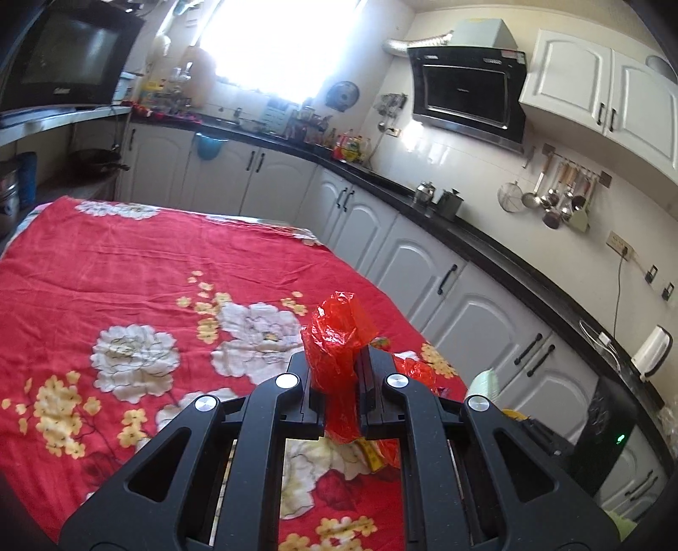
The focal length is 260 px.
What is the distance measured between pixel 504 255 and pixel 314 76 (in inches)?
76.86

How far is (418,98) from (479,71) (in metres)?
0.605

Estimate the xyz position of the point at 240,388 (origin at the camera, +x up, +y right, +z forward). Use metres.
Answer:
(-0.133, -0.110, 0.257)

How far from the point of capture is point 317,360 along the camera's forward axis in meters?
0.080

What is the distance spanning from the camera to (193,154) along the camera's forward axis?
120.9cm

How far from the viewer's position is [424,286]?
38.69 inches

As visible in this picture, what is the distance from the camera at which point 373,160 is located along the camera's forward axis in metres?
2.030

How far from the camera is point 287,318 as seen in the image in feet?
1.324

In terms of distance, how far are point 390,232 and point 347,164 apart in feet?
2.209

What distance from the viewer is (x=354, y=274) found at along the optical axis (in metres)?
0.625

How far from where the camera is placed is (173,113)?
110.2 centimetres

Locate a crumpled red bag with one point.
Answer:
(337, 335)

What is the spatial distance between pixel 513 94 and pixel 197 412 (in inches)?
62.31

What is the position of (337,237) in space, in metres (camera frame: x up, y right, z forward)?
(0.184, -0.005, 1.452)

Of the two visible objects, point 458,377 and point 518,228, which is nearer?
point 458,377

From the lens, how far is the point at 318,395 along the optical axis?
7.6 centimetres

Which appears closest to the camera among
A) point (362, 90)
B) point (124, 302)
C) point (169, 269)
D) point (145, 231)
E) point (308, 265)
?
point (124, 302)

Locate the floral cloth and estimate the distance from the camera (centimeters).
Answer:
[148,271], 33.4 centimeters

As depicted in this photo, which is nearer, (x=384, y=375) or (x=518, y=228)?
(x=384, y=375)
